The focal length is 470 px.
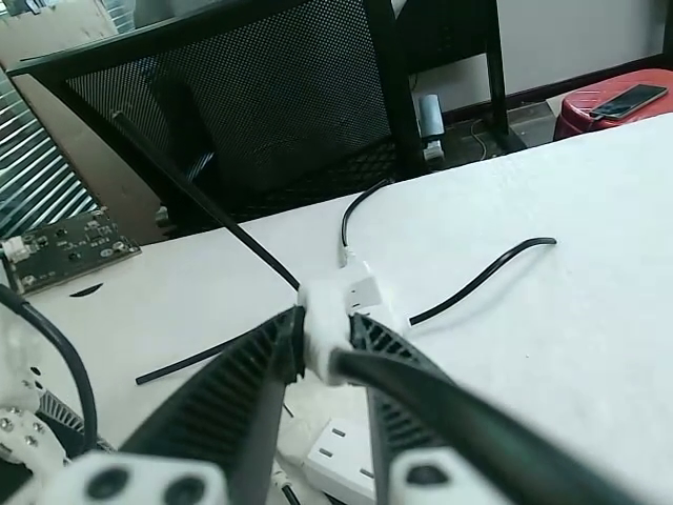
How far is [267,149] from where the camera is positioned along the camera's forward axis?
2.283ft

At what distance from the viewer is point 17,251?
490 millimetres

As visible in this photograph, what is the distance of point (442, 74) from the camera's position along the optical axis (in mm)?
1634

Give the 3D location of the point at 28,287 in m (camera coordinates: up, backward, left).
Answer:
(-0.035, -0.475, 0.319)

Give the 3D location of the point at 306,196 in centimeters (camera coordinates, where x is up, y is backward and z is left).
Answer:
(9.0, -74.8, 6.6)

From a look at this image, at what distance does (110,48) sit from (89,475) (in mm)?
643

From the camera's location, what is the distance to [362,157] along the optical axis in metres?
0.712

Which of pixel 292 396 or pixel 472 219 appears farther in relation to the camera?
pixel 472 219

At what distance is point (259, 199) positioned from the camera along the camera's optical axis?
754 mm

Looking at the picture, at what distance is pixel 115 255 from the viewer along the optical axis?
48.2 centimetres

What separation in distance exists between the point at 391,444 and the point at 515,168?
1.216 ft

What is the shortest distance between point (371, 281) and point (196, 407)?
0.225 m

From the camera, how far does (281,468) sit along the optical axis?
245 mm

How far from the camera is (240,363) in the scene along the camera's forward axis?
0.339 feet

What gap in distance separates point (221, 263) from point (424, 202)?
18.8 centimetres

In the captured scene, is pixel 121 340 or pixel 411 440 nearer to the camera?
pixel 411 440

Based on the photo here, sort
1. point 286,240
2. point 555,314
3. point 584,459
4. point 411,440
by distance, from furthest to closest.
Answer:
point 286,240
point 555,314
point 584,459
point 411,440
